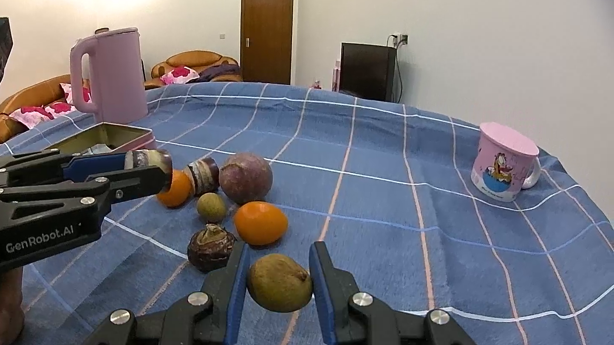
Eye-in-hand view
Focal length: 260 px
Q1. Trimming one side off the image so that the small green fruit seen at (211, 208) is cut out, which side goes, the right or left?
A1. left

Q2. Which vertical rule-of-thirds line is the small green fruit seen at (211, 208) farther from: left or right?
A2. right

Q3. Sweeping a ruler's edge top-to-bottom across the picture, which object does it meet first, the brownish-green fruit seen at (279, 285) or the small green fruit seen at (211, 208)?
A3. the small green fruit

